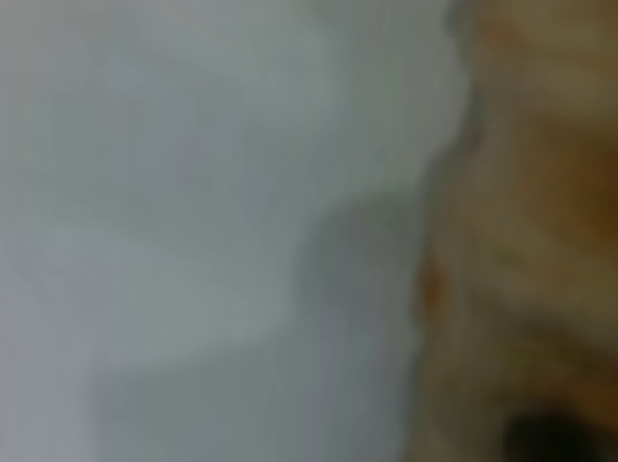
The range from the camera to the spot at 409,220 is 14 cm.
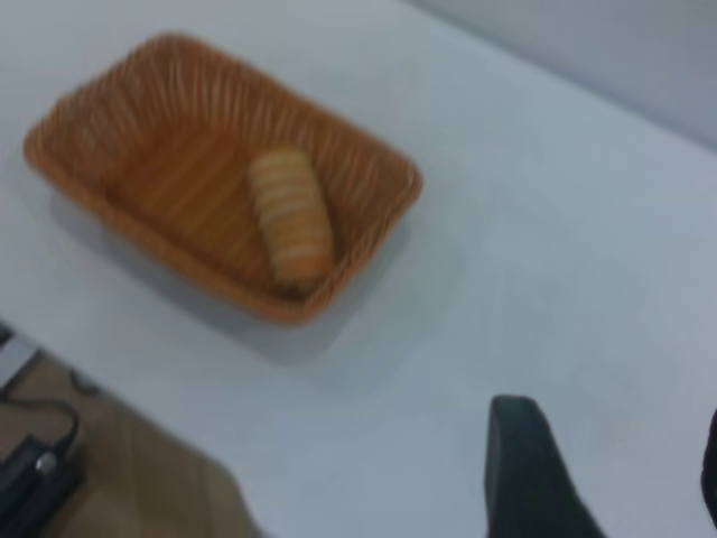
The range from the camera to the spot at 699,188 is 73 cm.
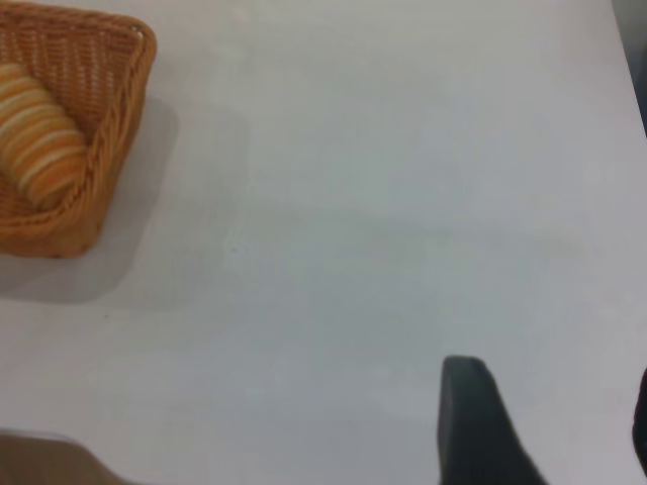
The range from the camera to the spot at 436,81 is 59 cm.
